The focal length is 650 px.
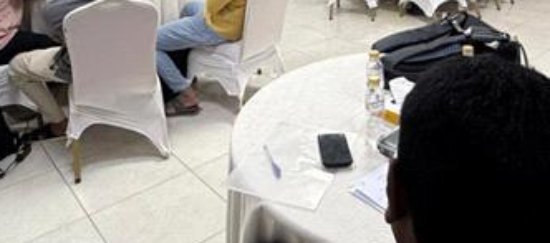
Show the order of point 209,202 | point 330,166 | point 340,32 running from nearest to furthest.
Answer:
point 330,166
point 209,202
point 340,32

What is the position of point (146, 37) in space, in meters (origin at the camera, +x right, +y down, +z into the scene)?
(-0.58, -0.39, 2.97)

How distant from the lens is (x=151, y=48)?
9.94ft

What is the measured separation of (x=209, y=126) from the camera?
3641 millimetres

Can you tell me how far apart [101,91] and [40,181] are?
0.49m

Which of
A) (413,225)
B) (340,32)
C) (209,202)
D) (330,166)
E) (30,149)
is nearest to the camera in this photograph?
(413,225)

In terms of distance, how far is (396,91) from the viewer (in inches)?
74.4

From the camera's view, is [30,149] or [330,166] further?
[30,149]

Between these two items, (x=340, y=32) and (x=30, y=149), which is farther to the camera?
(x=340, y=32)

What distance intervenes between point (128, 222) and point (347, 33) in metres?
3.32

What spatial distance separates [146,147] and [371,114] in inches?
72.4

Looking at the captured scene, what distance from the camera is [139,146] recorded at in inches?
135

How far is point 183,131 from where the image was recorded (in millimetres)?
3587

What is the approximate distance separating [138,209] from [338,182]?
155 cm

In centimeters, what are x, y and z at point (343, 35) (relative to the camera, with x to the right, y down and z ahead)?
(60, -75, 552)

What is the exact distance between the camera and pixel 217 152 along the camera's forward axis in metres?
3.30

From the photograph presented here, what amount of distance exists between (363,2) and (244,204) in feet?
18.5

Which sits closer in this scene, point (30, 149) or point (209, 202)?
point (209, 202)

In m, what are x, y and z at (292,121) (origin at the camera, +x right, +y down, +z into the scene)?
(0.05, 0.00, 1.81)

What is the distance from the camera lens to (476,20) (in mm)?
2162

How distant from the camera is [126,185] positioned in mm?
3018

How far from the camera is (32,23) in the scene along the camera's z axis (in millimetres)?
3584

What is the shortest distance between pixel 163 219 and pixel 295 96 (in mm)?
1010
